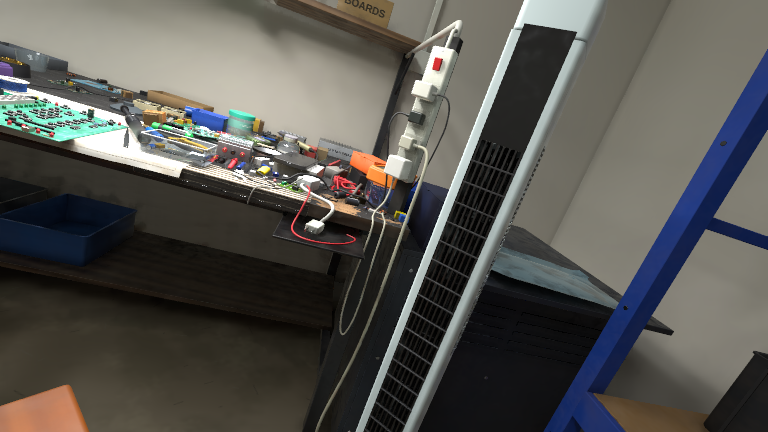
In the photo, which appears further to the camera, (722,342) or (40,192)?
(40,192)

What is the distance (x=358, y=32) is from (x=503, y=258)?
0.95 m

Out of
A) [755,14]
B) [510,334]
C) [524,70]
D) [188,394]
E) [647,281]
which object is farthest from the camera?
[755,14]

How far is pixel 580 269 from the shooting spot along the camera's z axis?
1.15 metres

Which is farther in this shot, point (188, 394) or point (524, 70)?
point (188, 394)

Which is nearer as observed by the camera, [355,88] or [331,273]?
[355,88]

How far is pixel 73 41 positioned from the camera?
1228 mm

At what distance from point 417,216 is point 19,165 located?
1.60 metres

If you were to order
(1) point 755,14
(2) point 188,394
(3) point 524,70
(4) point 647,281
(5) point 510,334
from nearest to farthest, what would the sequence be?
(3) point 524,70 → (4) point 647,281 → (5) point 510,334 → (2) point 188,394 → (1) point 755,14

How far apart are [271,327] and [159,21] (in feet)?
4.01

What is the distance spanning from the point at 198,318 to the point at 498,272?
1.11 metres

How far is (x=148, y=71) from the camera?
1.28m

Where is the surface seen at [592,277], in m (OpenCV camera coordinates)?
(0.677, 0.200, 1.099)

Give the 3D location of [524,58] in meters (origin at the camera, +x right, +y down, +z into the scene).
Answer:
(0.203, -0.228, 0.490)

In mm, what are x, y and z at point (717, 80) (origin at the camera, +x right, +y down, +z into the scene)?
(1148, -467, 1165)

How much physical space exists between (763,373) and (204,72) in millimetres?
1804

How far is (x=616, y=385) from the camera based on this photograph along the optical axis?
1.22 m

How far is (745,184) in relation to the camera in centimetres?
101.0

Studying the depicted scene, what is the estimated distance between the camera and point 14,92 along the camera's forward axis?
0.75 metres

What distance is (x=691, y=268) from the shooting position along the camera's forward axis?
1.09m

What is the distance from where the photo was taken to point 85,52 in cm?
124.2

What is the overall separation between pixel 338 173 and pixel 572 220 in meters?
1.26

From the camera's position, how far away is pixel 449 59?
0.67m
